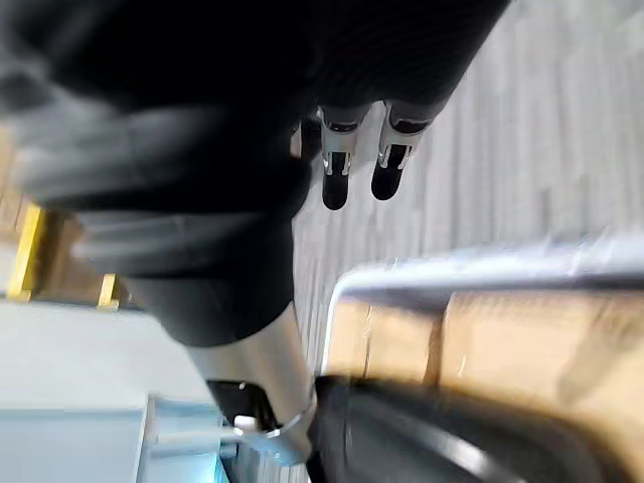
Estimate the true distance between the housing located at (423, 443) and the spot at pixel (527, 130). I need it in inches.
27.0 in.
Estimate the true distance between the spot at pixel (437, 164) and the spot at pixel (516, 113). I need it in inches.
8.8 in.
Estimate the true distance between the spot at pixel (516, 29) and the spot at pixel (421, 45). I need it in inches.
36.4 in.
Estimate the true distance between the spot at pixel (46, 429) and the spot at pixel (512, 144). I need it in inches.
100.3 in.
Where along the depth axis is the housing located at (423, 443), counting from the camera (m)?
0.255 m.
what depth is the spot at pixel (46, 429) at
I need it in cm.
172.8 cm.
